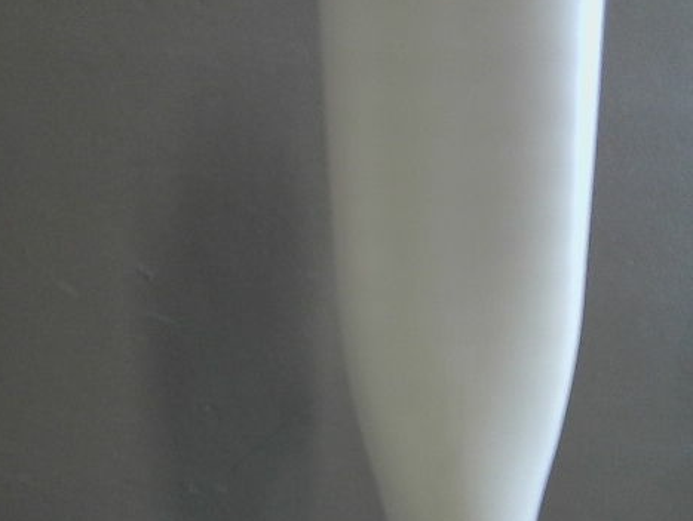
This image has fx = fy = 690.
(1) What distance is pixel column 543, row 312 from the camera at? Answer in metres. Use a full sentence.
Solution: Along the camera's viewing axis, pixel column 543, row 312 is 0.121 metres out.
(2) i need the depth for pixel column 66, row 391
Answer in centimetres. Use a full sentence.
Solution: Pixel column 66, row 391 has a depth from the camera of 28.5 centimetres.
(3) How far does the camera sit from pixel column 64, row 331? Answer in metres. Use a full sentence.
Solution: The camera sees pixel column 64, row 331 at a depth of 0.282 metres.
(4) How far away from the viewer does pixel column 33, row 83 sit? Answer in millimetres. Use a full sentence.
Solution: Pixel column 33, row 83 is at a depth of 268 millimetres.
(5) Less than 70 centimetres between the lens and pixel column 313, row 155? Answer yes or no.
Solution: Yes
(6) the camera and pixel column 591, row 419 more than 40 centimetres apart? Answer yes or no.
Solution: No
